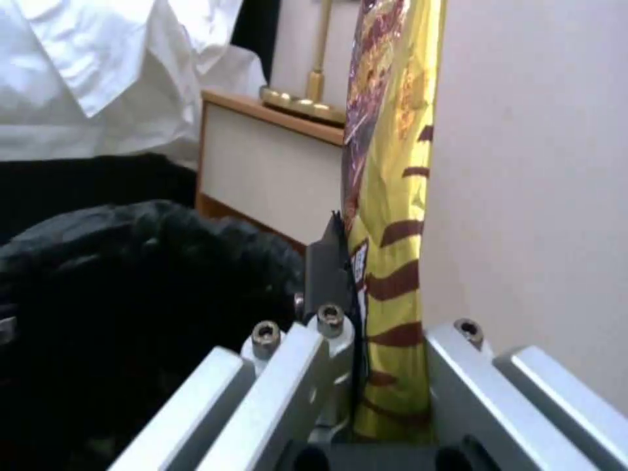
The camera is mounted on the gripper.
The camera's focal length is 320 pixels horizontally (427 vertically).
The black bag at 150,275 has a depth from the camera of 7.9 in.
The distance between the lens and point 591,261 is 28.3 in.
From point 2,272 to the black bag at 150,275 it is 2.6 in.
A straight line from point 569,149 to point 68,238 would be 35.4 in long.
Point 309,183 appears at a camera distance of 22.1 in.
Straight-line distance, point 81,148 to point 309,183: 14.4 in.
From the lens, point 81,148 is about 19.5 in away.
